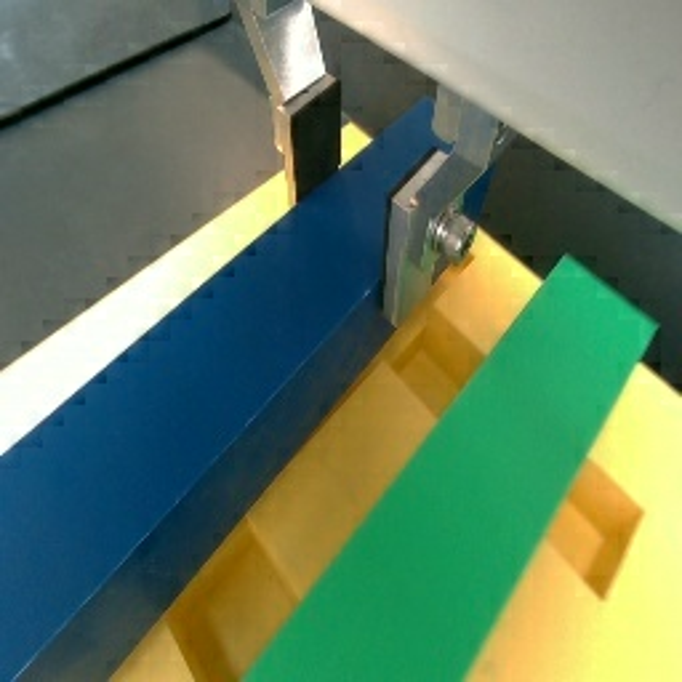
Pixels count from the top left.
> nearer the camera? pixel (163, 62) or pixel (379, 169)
pixel (379, 169)
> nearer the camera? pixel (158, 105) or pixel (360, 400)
pixel (360, 400)
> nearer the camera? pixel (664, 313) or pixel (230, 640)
pixel (230, 640)
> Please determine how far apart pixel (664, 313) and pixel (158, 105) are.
0.367 metres
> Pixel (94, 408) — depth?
0.115 metres
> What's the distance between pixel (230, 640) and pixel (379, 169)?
0.143 metres
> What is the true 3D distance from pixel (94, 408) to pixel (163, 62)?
0.332 metres
